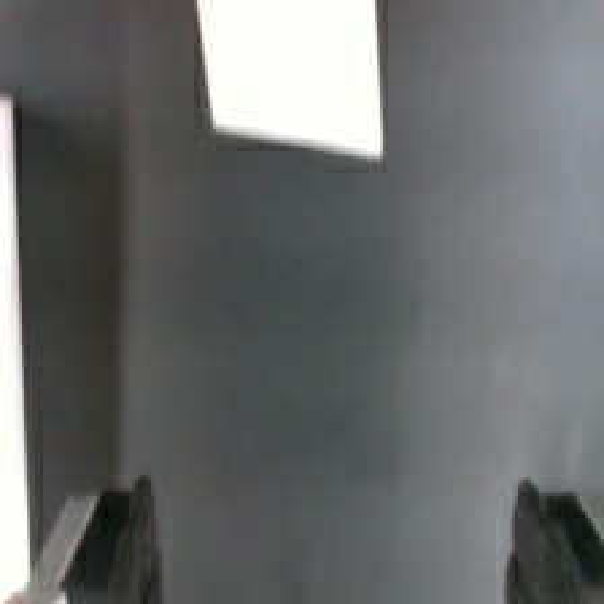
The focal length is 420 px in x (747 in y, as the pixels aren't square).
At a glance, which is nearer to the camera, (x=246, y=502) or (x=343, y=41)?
(x=343, y=41)

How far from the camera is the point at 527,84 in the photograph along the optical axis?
0.12 meters

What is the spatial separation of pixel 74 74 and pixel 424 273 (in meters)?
0.11

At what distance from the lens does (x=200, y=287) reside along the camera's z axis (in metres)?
0.13

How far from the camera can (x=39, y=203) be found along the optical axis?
128 millimetres

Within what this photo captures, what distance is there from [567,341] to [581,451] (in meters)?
0.02

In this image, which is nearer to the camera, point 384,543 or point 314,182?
point 314,182

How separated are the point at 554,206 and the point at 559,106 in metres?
0.02

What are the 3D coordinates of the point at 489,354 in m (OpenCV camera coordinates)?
(0.058, 0.010, 0.135)

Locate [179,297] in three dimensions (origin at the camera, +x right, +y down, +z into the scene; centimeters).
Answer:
(-4.0, 0.0, 13.3)

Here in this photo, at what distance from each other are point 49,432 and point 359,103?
116 mm

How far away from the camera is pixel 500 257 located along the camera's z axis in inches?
5.12

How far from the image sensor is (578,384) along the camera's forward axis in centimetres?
13.7

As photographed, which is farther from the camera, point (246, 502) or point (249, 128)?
point (246, 502)

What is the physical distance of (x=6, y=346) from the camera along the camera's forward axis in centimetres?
13.3

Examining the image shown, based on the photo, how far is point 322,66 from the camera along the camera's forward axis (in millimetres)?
121

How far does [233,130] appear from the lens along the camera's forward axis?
0.12 metres

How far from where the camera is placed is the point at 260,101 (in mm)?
123

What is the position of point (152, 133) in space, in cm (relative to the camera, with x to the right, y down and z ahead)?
(-4.5, -2.7, 12.4)

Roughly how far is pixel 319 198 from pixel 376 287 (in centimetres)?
2.4

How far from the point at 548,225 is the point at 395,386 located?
0.175 feet
